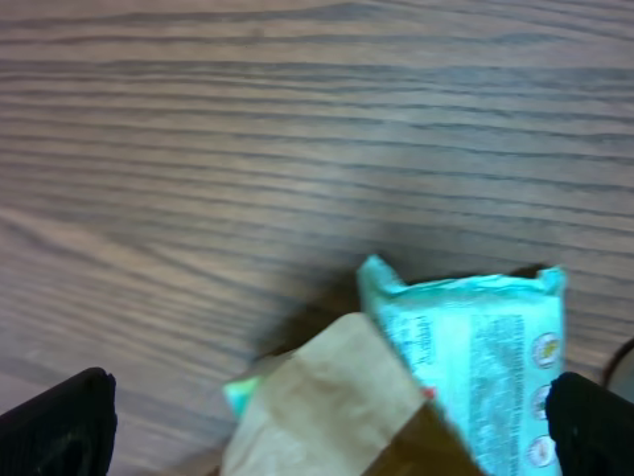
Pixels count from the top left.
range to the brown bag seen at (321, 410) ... 143 mm
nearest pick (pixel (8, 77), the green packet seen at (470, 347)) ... the green packet seen at (470, 347)
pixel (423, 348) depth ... 150 mm
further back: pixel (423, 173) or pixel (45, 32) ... pixel (45, 32)
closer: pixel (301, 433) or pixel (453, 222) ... pixel (301, 433)
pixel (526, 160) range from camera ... 166 mm
